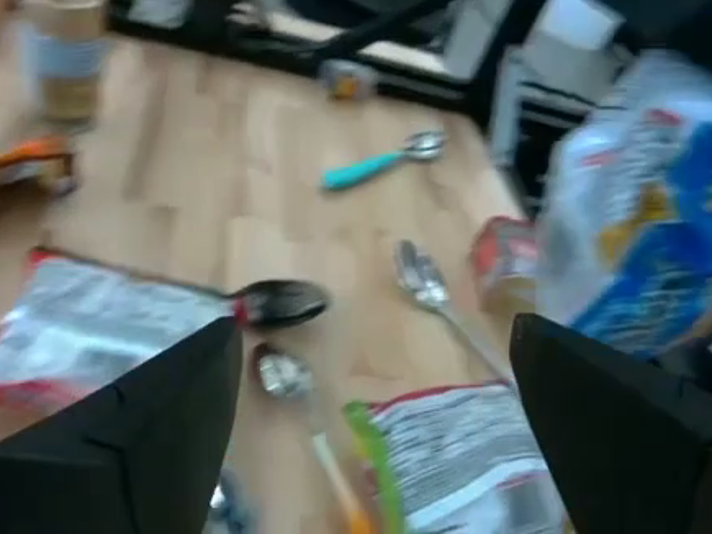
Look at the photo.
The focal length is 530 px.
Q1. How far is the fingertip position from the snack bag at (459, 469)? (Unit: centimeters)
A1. 21.3 cm

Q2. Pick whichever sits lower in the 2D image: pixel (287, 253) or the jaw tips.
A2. the jaw tips

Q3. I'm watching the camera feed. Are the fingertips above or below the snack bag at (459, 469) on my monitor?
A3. above

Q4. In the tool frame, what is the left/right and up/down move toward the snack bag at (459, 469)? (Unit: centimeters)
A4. 5.9 cm right; 15.7 cm down

